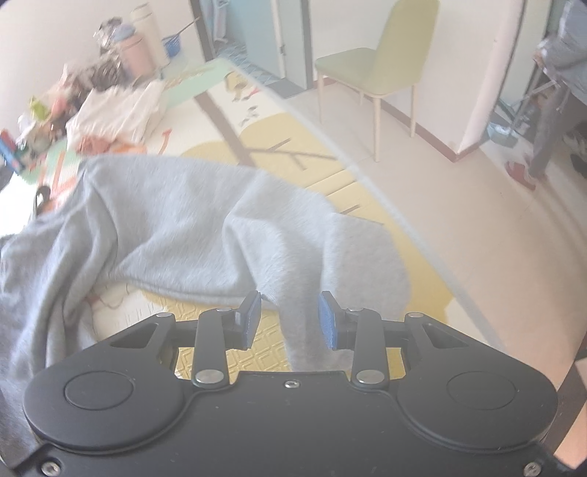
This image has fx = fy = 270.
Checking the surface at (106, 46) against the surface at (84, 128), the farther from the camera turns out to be the surface at (106, 46).
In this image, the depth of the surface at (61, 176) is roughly 46 cm.
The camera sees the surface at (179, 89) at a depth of 57 cm.
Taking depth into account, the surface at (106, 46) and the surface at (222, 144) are 70 cm apart.
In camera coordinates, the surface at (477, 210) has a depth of 122 cm.
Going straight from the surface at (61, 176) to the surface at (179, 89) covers 36 cm.
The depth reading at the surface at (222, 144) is 41 cm.
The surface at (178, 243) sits 30 cm from the camera.
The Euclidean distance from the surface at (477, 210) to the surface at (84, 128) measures 163 cm.
